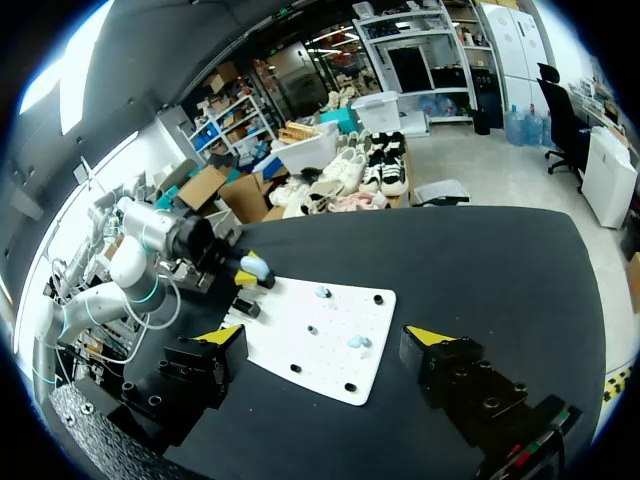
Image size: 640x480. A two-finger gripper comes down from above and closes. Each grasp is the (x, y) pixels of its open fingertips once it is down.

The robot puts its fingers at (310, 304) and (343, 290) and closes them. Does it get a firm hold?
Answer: Yes

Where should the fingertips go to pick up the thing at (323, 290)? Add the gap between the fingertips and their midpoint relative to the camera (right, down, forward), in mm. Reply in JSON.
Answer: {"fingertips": [[316, 298], [337, 296]], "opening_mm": 34, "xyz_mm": [3, 68, 305]}

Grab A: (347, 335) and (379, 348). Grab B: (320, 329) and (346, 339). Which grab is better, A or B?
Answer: A

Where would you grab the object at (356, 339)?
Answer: [[342, 341], [378, 356]]

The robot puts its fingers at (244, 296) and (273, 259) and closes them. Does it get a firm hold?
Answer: No

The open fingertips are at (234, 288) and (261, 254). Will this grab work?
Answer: Yes

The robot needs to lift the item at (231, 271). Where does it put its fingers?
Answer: [[233, 289], [260, 252]]

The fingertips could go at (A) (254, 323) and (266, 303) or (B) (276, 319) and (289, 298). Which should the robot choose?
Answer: A

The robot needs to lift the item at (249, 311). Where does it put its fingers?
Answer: [[249, 321], [259, 302]]

